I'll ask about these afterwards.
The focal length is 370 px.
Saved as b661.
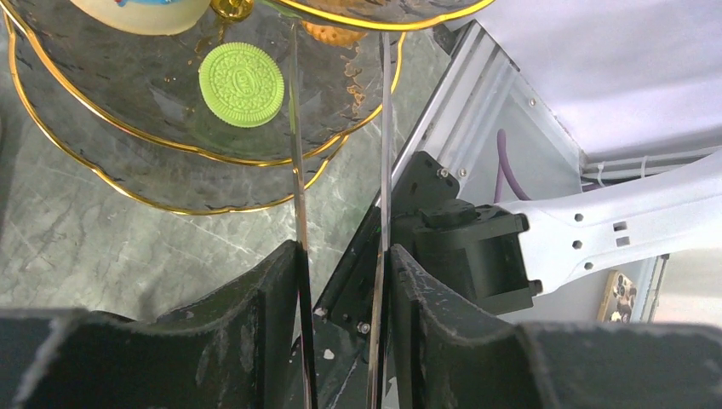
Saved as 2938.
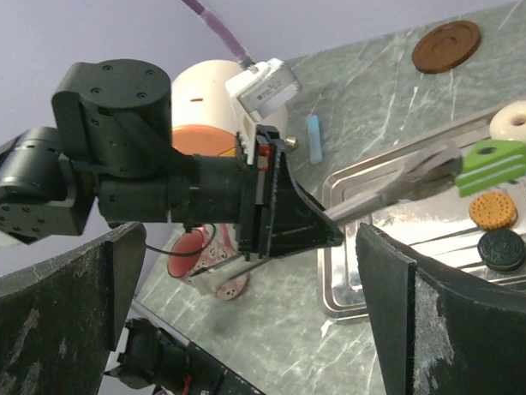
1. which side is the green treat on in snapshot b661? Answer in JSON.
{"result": "left"}
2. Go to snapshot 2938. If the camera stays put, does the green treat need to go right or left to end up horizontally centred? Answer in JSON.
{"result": "left"}
